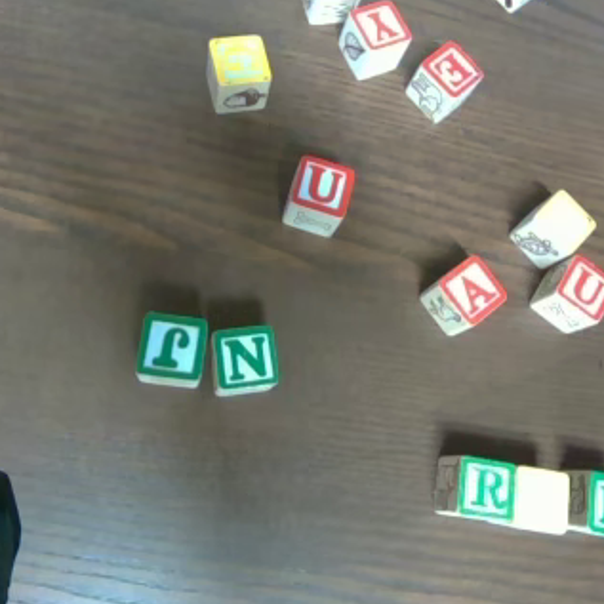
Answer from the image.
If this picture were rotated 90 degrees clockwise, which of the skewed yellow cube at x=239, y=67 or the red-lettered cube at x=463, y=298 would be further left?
the red-lettered cube
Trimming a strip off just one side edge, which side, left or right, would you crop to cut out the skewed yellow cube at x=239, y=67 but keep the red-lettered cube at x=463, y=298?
left
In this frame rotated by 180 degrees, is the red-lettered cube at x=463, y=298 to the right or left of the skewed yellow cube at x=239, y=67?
left
